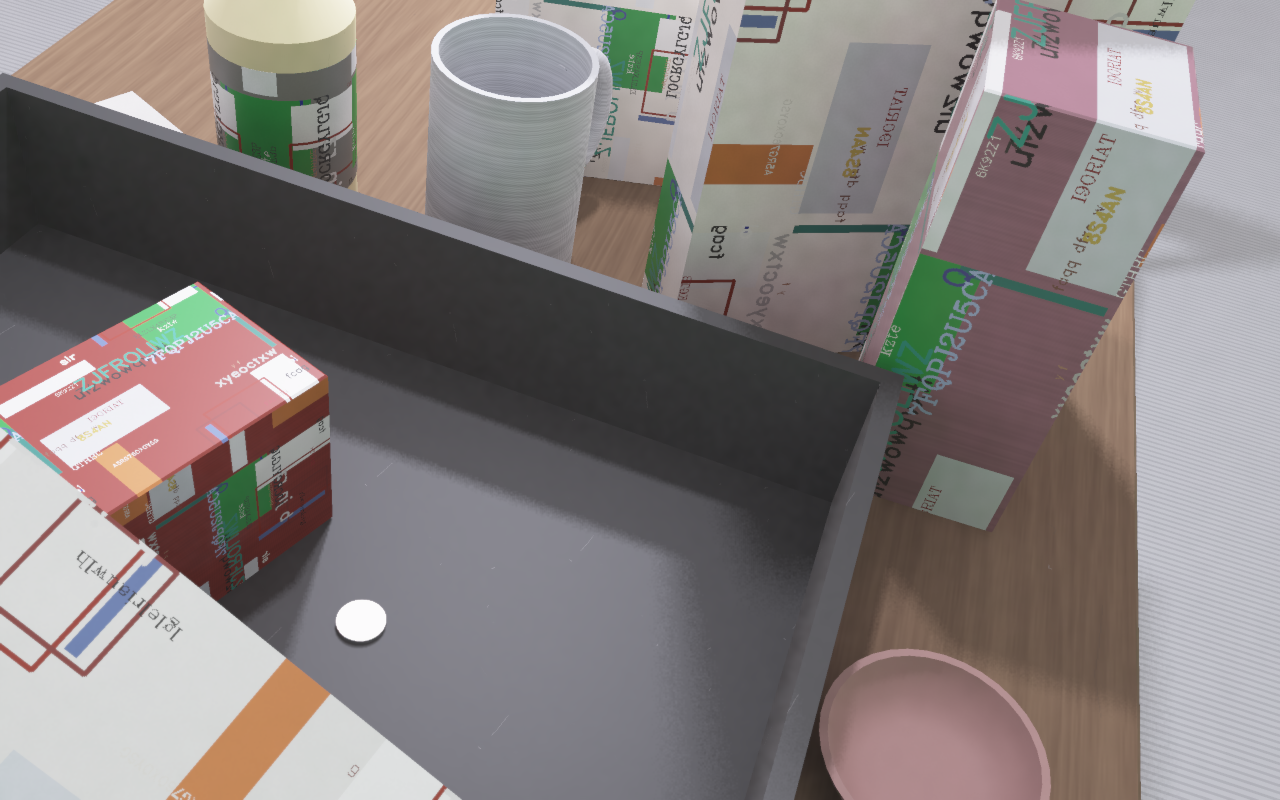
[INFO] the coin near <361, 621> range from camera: 44.7 cm
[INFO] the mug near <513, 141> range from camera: 52.9 cm
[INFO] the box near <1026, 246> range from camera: 43.6 cm
